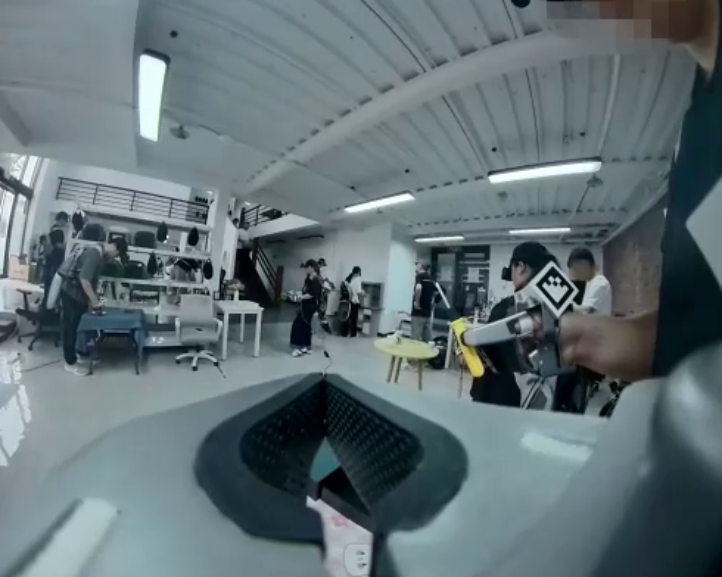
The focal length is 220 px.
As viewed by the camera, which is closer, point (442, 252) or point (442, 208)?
point (442, 208)

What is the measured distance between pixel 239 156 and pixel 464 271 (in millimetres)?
5526

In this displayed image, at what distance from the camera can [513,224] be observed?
417.5cm

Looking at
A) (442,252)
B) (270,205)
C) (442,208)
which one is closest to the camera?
(270,205)

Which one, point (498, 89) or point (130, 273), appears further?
point (130, 273)

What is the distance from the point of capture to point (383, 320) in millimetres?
4932

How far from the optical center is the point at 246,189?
3103mm

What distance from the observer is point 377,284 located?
4.94 meters

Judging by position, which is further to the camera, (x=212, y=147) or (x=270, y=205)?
(x=270, y=205)

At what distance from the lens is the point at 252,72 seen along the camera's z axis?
112.9 centimetres

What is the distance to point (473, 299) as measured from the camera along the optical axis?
4057 mm

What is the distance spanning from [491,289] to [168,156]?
7.05m

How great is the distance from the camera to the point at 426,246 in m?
5.84

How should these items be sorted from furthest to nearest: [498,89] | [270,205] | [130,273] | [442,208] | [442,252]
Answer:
[442,252] > [442,208] > [270,205] > [130,273] > [498,89]

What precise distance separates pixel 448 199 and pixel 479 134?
1.74 meters

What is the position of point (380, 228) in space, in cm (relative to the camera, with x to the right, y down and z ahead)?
(46.5, -132.5, 490.9)

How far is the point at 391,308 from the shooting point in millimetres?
5041

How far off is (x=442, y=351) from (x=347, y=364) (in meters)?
1.52

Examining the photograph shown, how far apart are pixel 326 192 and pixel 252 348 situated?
2.90m

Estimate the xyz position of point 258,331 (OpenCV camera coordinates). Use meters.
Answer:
(-1.424, 0.643, 2.924)

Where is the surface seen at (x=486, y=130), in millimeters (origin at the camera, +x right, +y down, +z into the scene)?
(1327, -1524, 1827)

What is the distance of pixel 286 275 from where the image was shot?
5.76 meters

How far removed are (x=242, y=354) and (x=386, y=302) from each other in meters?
3.10
